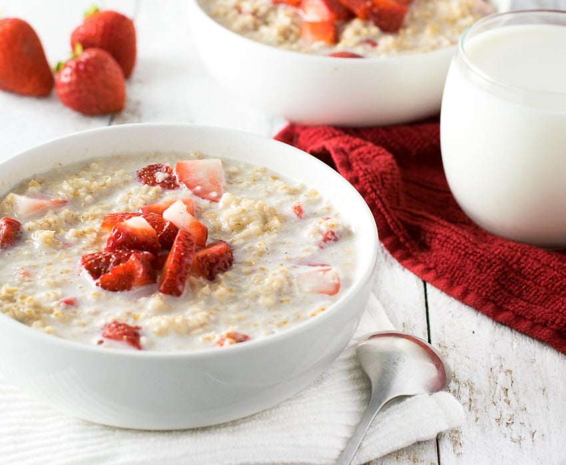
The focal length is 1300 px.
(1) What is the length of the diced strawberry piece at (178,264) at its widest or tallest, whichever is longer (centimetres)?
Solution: 2
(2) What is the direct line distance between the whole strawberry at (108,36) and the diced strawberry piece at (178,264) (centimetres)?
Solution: 25
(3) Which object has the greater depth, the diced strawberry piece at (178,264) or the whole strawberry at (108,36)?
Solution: whole strawberry
